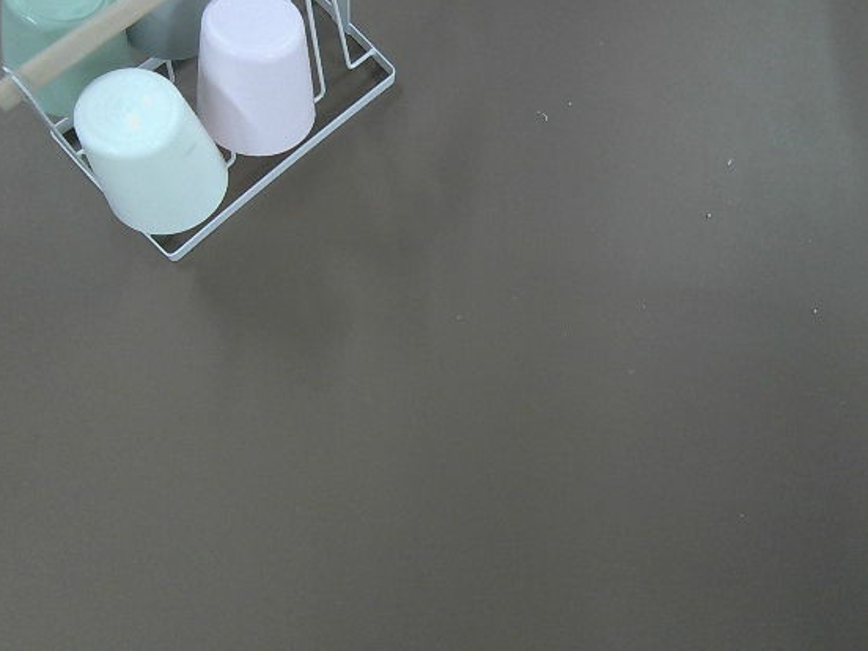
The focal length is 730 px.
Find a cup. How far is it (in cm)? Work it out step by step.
Position in the image: (156, 164)
Edges: (109, 74), (190, 227)
Span in the image = sqrt((190 - 109)^2 + (227 - 74)^2) = 173 px
Real span: about 10.2 cm
Distance = focal length * real span / span in the image = 730 * 10.2 / 173 = 43.0 cm
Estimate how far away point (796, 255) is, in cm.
61.8
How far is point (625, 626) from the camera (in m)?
0.525
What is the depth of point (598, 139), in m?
0.617
